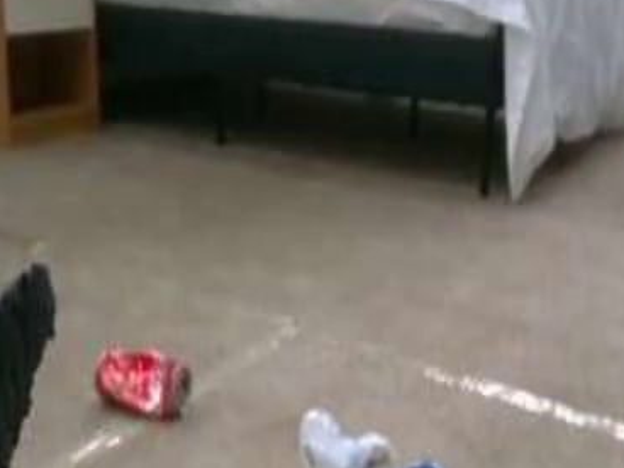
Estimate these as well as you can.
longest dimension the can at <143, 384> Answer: 14.1 centimetres
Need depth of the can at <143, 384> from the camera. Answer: 118.0 centimetres
